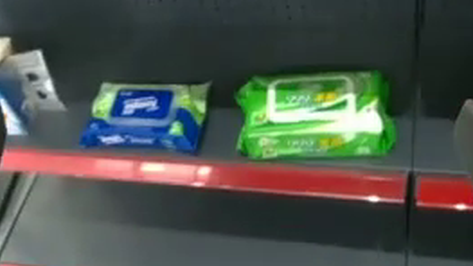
### Could you tell me whether the green wipes pack located at (312, 114) would fit into a gap 8 centimetres wide?
No.

### Please report the distance between the lens and the green wipes pack located at (312, 114). Answer in cm. A rough figure will do. Write numbers in words.
Seventy-seven centimetres.

### How long is it, the green wipes pack located at (312, 114), in cm? A rough figure will do. Write numbers in words.
Seventeen centimetres.

